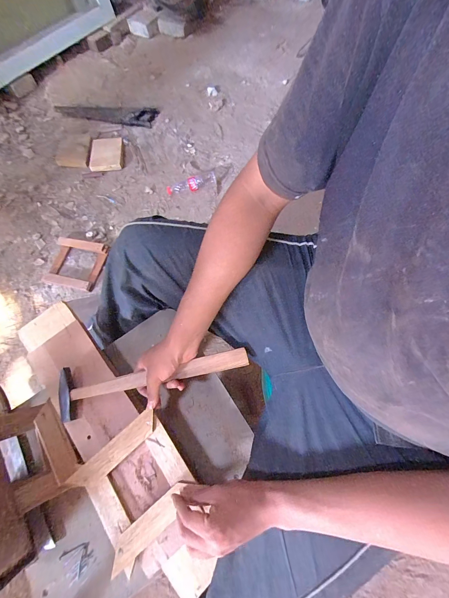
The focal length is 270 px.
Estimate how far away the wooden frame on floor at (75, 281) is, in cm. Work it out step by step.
Edges: (42, 279), (108, 246)
Physical span across the line of sight ≈ 31.5 cm
Span in the image = √((108 − 42)² + (279 − 246)²) = 74 px
Depth = focal length × physical span ÷ span in the image = 270 × 31.5 ÷ 74 = 114.9 cm
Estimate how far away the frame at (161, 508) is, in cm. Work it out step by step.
Edges: (152, 411), (112, 578)
Physical span across the line of sight ≈ 26.7 cm
Span in the image = √((152 − 112)² + (578 − 411)²) = 172 px
Depth = focal length × physical span ÷ span in the image = 270 × 26.7 ÷ 172 = 41.9 cm
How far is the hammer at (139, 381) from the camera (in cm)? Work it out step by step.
Edges: (60, 405), (244, 348)
Physical span across the line of sight ≈ 33.0 cm
Span in the image = √((244 − 60)² + (405 − 348)²) = 193 px
Depth = focal length × physical span ÷ span in the image = 270 × 33.0 ÷ 193 = 46.2 cm
